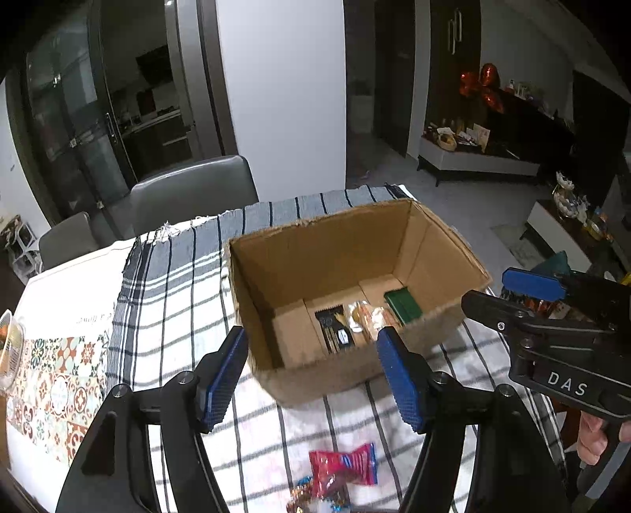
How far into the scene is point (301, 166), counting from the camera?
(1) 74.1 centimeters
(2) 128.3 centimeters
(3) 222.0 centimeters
2

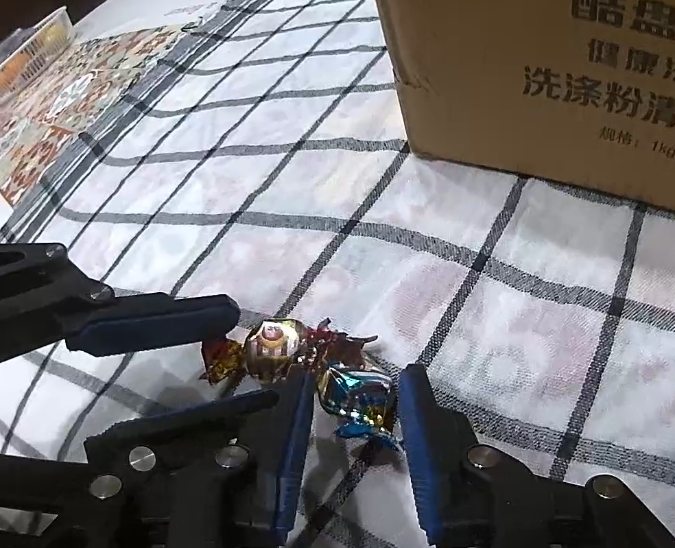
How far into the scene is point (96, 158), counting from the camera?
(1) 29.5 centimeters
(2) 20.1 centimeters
1

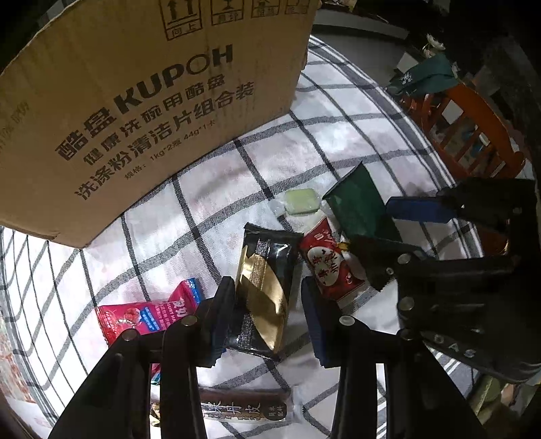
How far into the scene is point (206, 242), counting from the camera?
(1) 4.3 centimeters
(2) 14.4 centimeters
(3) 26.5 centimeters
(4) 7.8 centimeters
2

